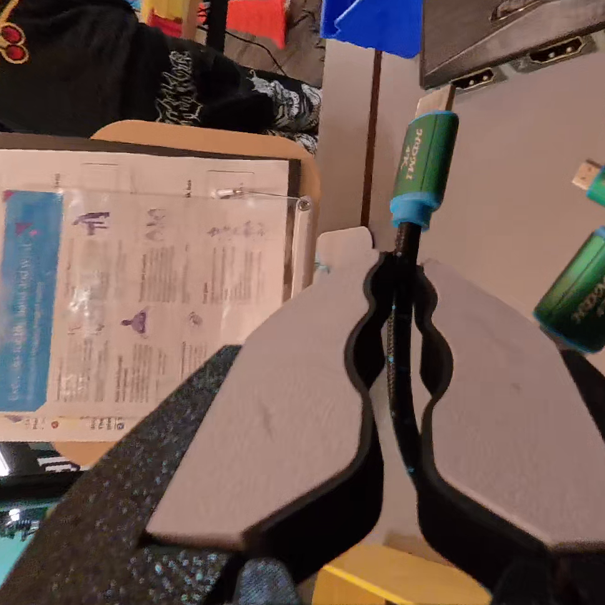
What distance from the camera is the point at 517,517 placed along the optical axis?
0.06 metres

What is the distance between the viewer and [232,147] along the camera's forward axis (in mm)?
541

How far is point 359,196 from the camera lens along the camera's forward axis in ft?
2.05

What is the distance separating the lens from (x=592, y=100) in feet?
1.04

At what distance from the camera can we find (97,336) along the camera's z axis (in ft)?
1.75

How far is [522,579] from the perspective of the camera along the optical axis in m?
0.05

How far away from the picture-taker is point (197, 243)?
532 mm

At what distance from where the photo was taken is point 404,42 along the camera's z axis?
0.51 m

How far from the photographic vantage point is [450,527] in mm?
68
